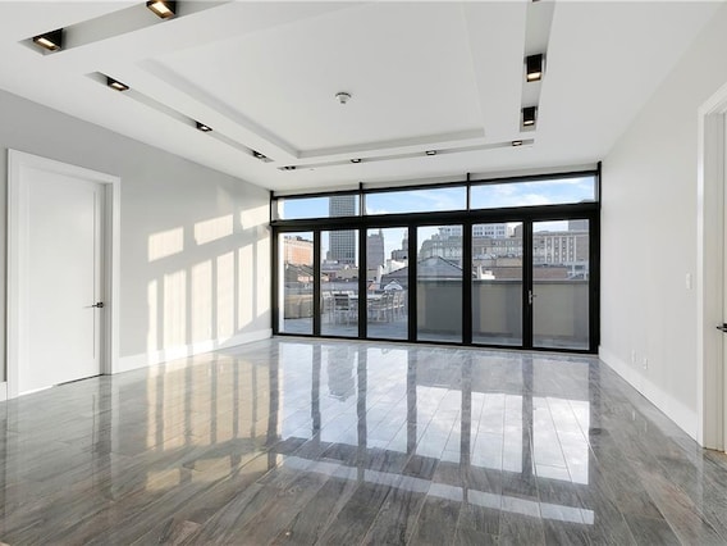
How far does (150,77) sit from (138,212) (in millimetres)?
2294

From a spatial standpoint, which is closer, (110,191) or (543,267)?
(110,191)

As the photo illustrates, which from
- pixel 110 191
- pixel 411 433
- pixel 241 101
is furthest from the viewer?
pixel 110 191

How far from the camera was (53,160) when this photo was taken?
444 centimetres

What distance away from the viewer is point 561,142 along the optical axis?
5.10 metres

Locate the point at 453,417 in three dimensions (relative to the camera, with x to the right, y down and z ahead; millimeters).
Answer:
(764, 1212, 3280)

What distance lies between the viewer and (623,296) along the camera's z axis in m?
4.66

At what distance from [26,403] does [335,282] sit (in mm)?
4838

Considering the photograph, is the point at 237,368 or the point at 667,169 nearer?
the point at 667,169

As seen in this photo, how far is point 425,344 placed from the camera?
6898mm

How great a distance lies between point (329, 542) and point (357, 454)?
2.91ft

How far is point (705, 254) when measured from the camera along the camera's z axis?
2688 millimetres

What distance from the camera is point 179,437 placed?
2.99 meters

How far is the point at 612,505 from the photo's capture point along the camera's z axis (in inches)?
78.4

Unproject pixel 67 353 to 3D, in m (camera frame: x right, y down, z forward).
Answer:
(-3.42, 0.93, 4.69)

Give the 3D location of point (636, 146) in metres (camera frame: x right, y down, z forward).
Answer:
(3.03, -1.39, 4.23)

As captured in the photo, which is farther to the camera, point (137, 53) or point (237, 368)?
point (237, 368)

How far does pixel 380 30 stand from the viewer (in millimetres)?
2993

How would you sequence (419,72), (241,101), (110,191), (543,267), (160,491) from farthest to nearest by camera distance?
(543,267), (110,191), (241,101), (419,72), (160,491)

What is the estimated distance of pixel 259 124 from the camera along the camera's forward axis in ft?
16.3

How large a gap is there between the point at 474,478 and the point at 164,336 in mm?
4960

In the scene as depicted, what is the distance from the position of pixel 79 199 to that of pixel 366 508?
4879 millimetres

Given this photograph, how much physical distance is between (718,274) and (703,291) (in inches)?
5.7
